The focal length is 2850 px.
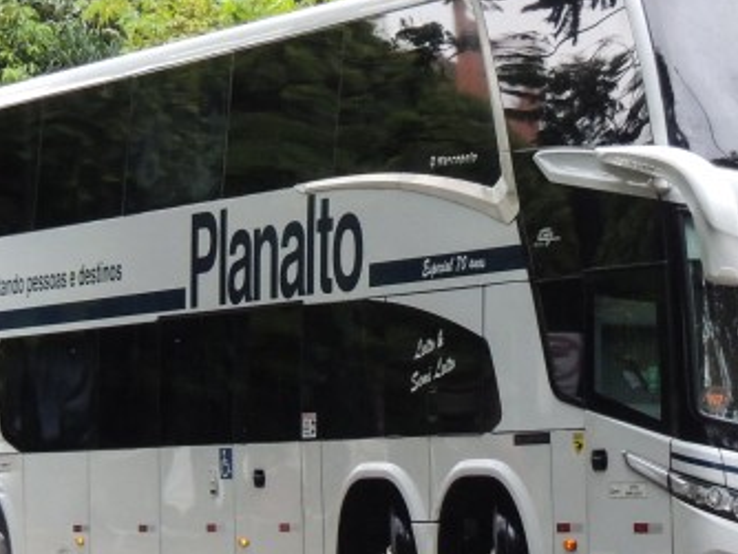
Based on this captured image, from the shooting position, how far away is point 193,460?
21.0 meters

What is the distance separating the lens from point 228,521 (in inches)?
807

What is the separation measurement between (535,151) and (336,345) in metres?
2.70

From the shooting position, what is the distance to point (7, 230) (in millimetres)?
23441

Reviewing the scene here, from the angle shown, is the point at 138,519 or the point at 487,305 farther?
the point at 138,519

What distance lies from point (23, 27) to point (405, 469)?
804 inches

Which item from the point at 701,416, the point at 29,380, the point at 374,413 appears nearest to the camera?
the point at 701,416

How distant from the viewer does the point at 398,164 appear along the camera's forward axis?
18529mm

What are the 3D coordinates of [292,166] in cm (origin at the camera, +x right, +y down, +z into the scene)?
(-53, -76, 1972)

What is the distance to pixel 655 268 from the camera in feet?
52.9

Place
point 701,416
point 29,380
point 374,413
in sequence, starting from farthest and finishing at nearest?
point 29,380 → point 374,413 → point 701,416

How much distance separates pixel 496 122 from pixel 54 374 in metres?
6.46

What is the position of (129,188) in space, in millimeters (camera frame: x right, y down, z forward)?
(-1817, -671, 21729)

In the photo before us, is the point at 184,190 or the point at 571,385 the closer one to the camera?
the point at 571,385

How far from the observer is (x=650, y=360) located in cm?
1621

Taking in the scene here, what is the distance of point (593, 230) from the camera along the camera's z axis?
1666 cm

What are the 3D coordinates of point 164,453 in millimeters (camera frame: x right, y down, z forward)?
(-1519, 1315, 21349)

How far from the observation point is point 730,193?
15440mm

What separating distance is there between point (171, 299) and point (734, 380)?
6.26 metres

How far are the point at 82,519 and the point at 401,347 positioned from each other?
15.9 ft

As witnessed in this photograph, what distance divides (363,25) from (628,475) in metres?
4.32

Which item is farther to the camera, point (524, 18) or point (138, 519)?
point (138, 519)

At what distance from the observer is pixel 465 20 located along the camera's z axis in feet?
59.4
